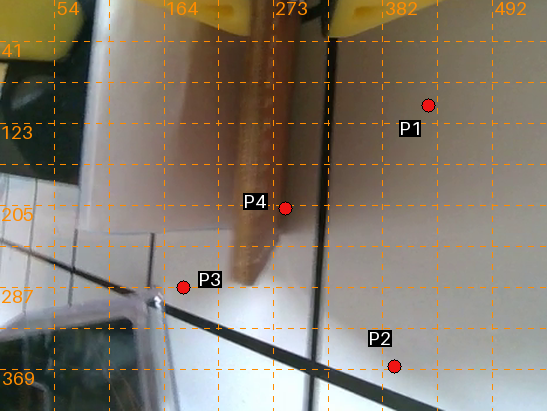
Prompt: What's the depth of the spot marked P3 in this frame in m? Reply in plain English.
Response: The depth is 0.180 metres.

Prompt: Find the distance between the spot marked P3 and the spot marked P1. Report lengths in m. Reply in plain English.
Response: Estimated: 0.117 metres.

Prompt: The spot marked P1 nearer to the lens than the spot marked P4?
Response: Yes.

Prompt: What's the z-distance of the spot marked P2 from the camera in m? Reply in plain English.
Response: Looks like 0.105 metres.

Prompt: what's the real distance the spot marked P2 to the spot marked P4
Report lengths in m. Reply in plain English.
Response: I get 0.054 metres.

